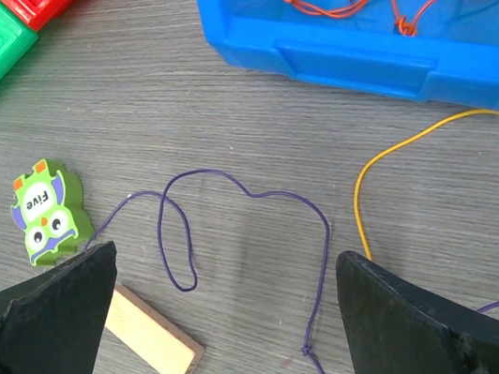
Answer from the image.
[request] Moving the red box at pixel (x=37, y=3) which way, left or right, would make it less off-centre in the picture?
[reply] right
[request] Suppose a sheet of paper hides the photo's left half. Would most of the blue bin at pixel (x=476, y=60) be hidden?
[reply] no
